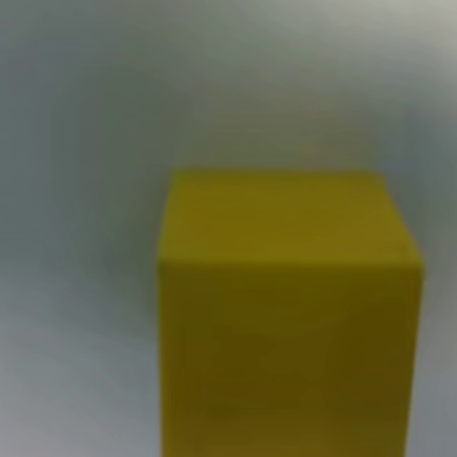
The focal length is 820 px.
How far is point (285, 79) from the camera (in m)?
0.145
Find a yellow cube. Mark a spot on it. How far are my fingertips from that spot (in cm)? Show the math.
Where the fingertips would meet: pixel (241, 377), depth ≈ 12.4 cm
Yellow cube: pixel (290, 277), depth ≈ 11.9 cm
Ahead = object depth - fingertip depth = 11.9 - 12.4 = -0.5 cm
Right of the fingertips ≈ 0.7 cm
Down from the fingertips ≈ -1.6 cm
Distance = √(ahead² + right² + down²) = √((-0.5)² + 0.7² + (-1.6)²) = 1.8 cm
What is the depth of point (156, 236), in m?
0.157
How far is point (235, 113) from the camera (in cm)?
14.7
